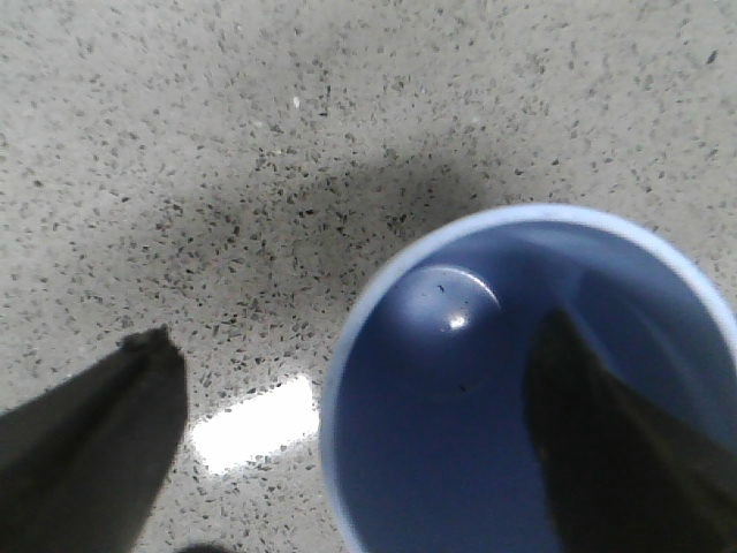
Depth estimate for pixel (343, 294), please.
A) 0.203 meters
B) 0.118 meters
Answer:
A
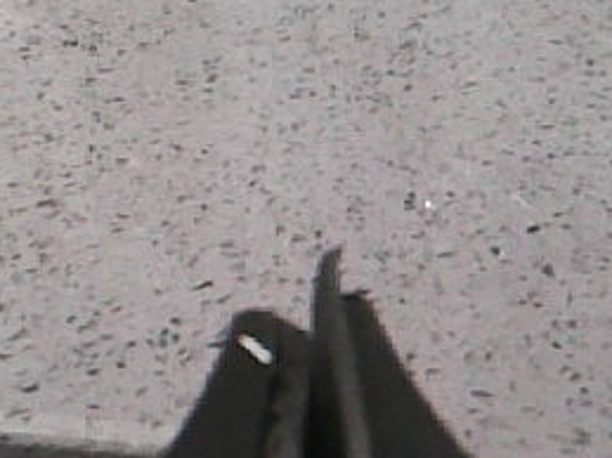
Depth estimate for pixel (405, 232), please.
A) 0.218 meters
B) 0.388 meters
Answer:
A
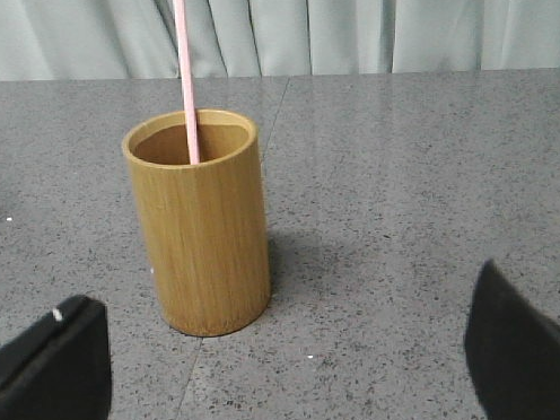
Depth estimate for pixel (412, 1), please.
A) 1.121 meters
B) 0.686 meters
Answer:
B
